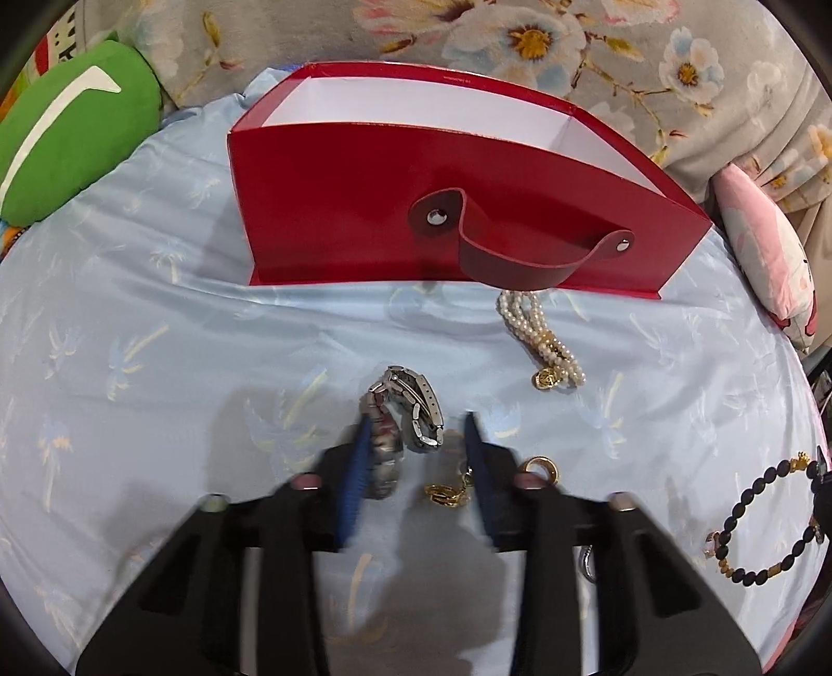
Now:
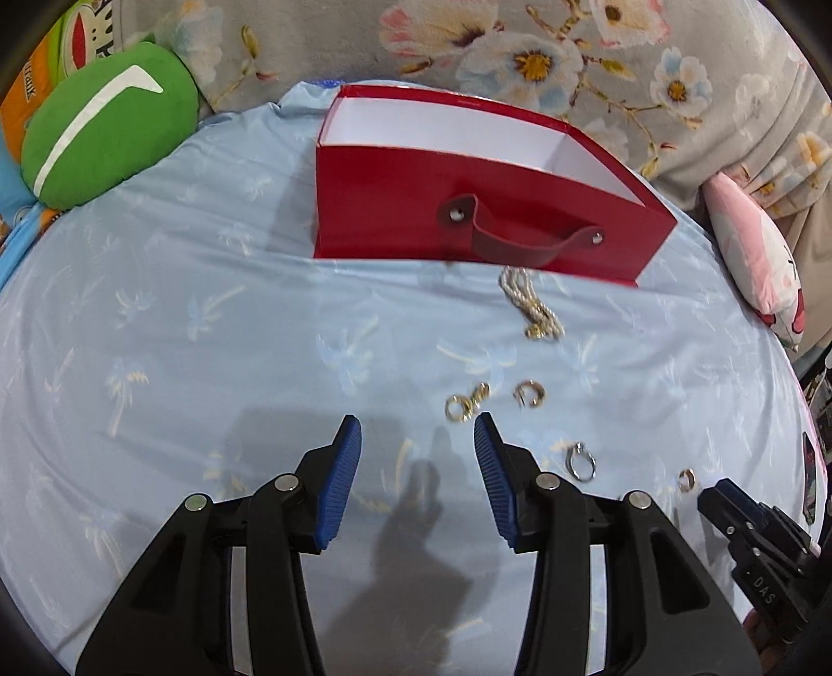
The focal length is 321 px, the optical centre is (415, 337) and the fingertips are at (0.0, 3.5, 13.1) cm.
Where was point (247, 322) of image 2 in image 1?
[166, 378]
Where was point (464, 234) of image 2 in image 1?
[447, 244]
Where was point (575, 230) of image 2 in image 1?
[599, 237]
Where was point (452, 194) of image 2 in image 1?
[430, 188]
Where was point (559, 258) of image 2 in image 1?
[575, 272]
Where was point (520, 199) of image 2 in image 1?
[521, 193]
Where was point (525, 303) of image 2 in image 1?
[533, 337]
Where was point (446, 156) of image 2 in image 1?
[422, 133]
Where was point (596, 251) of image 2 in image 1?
[618, 259]
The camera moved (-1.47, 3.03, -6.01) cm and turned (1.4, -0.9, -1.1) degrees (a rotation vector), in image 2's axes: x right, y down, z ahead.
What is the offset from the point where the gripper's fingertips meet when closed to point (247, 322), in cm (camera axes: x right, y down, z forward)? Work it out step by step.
Match in image 1: (166, 378)
Lens distortion: too large to triangulate
Depth by eye ≈ 18.3 cm
Right of the camera ≈ -10.6 cm
Down from the camera ≈ -1.0 cm
From the fingertips = (right, down, depth) − fingertips = (-10.6, -1.0, 18.3) − (0.0, 3.5, 13.1) = (-10.6, -4.5, 5.2) cm
Between the fingers? no
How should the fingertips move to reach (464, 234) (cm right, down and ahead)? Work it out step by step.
Match in image 1: (447, 244)
Lens distortion: too large to triangulate
Depth by eye ≈ 22.2 cm
Right of the camera ≈ 3.5 cm
Down from the camera ≈ -7.5 cm
From the fingertips = (right, down, depth) − fingertips = (3.5, -7.5, 22.2) − (0.0, 3.5, 13.1) = (3.5, -11.0, 9.1) cm
Between the fingers? no
